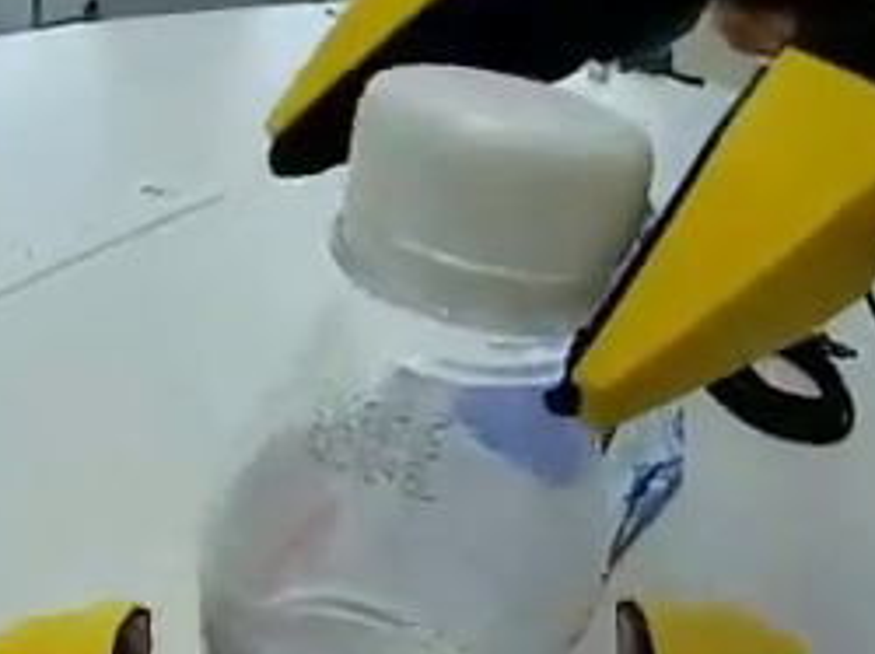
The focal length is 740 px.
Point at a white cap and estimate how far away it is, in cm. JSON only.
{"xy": [491, 208], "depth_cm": 6.6}
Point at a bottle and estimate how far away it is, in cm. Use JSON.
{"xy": [407, 547], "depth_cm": 7.7}
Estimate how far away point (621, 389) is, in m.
0.068
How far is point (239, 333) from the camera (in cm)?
34.9
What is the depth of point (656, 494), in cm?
27.7
